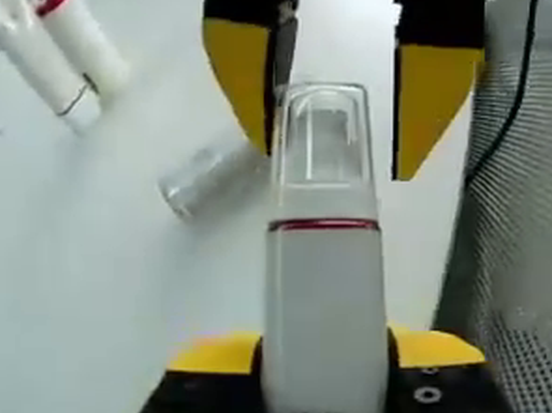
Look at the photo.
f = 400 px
i need the depth for point (309, 251)
Measure in inches. Answer: 3.5
For point (332, 64) and point (64, 327), which is farther from the camera? Answer: point (332, 64)
i need the depth for point (292, 182)
Measure in inches. Answer: 3.8
Of point (133, 83) and point (290, 365), which lies nearer to the camera? Answer: point (290, 365)
